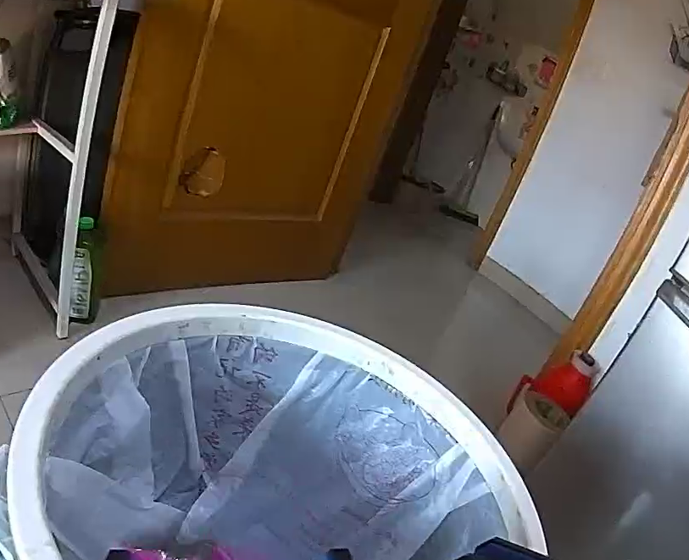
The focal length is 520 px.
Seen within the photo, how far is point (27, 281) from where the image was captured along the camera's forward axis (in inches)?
43.27

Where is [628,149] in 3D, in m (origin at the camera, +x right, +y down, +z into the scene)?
(1.278, -0.662, 2.052)

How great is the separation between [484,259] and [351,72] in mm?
1527

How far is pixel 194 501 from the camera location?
12.51 inches

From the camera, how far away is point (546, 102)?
7.350 feet

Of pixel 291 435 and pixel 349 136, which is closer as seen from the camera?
pixel 291 435

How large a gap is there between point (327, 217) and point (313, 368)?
4.168 ft

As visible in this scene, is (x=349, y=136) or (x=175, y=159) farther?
(x=349, y=136)

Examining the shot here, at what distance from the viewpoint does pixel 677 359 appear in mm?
571

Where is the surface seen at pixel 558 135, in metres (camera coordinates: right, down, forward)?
(1.013, -0.727, 2.250)

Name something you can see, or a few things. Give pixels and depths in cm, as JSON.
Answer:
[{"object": "green bottle", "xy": [84, 268], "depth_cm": 96.5}, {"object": "white round bin", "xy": [282, 334], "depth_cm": 30.7}]

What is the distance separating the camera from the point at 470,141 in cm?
355.0

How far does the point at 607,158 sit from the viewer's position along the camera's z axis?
2124mm

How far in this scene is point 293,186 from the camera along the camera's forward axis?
1407mm

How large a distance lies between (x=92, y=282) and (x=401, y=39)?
1.04m

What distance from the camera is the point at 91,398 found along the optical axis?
21.6 cm

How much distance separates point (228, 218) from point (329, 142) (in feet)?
1.16
